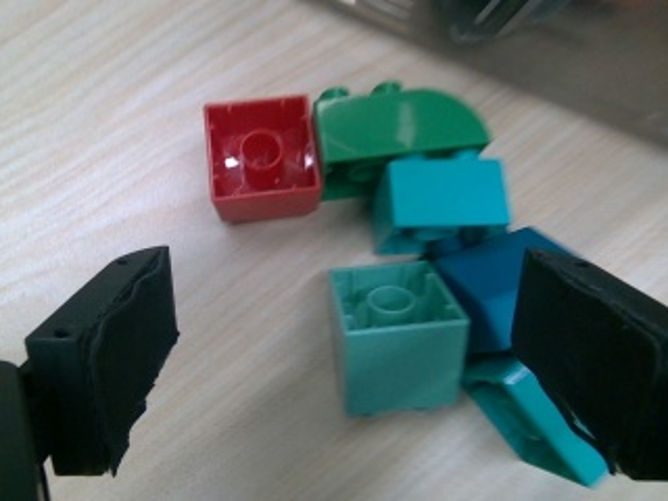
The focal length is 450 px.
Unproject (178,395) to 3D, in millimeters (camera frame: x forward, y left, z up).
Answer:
(135, 47, -44)

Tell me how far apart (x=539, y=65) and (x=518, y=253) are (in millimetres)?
83

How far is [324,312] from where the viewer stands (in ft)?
0.474

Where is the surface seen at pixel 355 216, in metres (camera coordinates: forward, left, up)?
(0.153, -0.007, 0.012)

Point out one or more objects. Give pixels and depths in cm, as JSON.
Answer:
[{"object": "blue brick", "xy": [489, 287], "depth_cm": 12.2}, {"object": "pale teal brick", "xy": [397, 335], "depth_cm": 11.5}, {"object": "red brick", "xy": [264, 159], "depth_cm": 14.0}, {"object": "green brick", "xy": [399, 130], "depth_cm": 12.8}]

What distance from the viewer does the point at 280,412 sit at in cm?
13.6

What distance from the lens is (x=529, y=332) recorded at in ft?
0.297

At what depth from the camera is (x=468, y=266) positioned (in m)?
0.130

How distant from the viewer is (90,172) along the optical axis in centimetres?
15.0

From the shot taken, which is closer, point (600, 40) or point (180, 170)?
point (180, 170)

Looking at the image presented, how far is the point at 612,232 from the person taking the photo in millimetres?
159

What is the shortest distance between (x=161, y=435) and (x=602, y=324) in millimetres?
118

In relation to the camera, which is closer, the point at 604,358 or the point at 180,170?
the point at 604,358

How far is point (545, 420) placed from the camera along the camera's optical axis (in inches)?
4.38

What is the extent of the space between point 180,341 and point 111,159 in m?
0.068

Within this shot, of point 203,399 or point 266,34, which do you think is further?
point 266,34

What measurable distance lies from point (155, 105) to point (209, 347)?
0.289 ft

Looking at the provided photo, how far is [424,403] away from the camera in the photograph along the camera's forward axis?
0.410 ft
